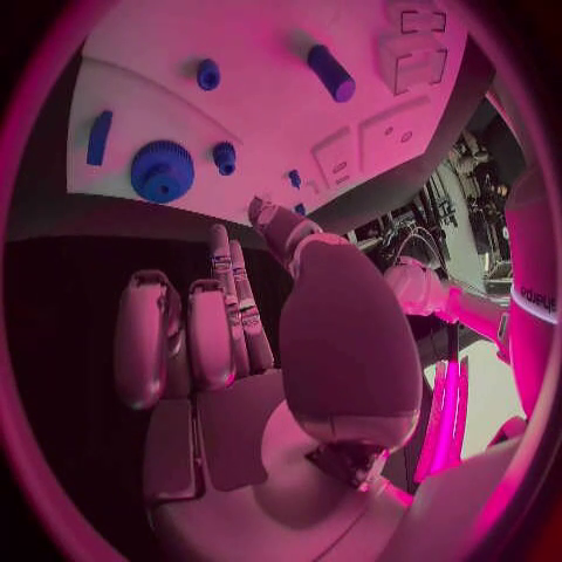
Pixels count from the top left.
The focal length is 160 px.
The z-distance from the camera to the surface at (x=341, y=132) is 152mm.
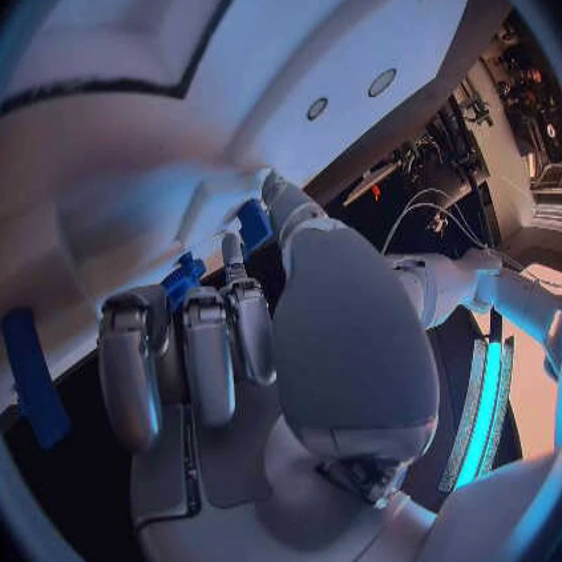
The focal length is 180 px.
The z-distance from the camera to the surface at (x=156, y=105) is 33mm.
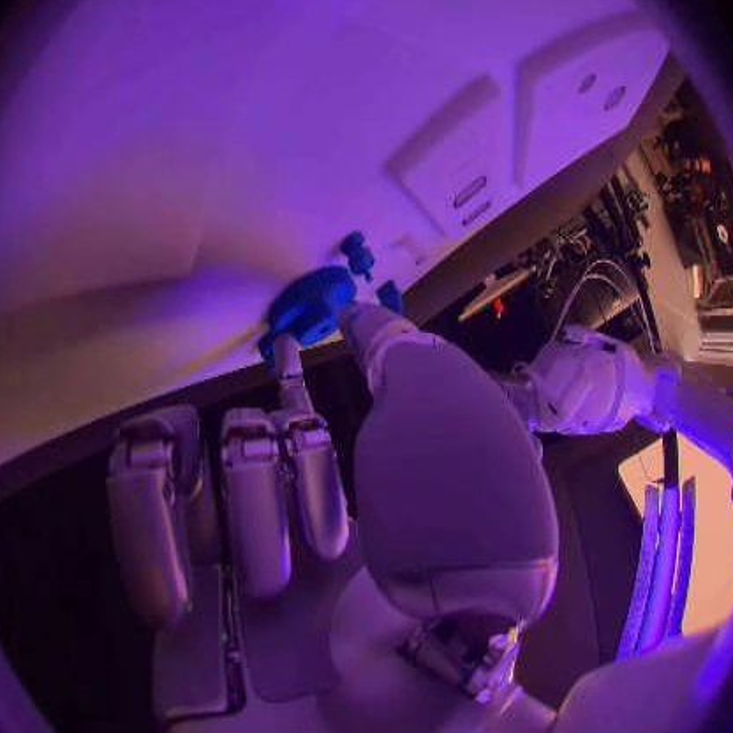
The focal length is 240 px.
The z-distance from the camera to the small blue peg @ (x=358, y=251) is 119mm.
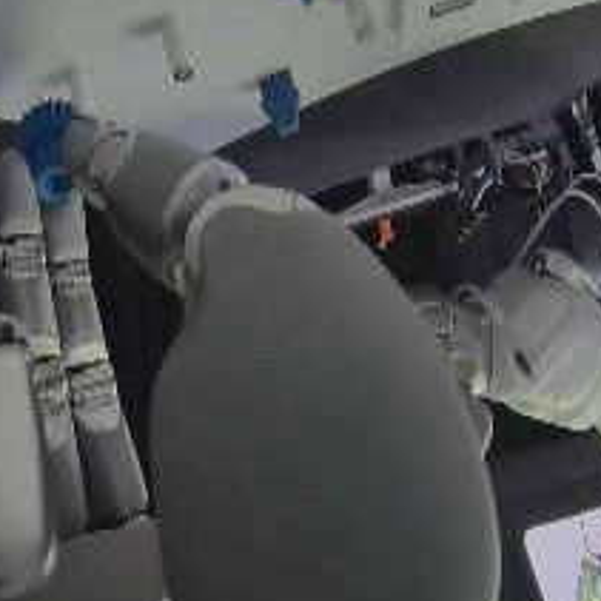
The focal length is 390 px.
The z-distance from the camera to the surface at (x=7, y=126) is 133mm.
